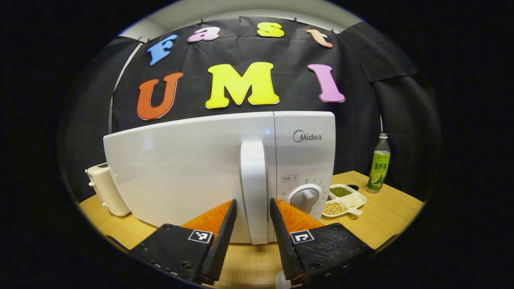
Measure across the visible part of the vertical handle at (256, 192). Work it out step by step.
Physical size: about 2.1 cm
Edge pixels: (242, 193), (267, 192)
Size in pixels = sqrt((267 - 242)^2 + (193 - 192)^2) = 25 px
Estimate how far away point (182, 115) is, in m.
0.512
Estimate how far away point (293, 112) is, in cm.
11.4
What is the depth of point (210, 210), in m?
0.102
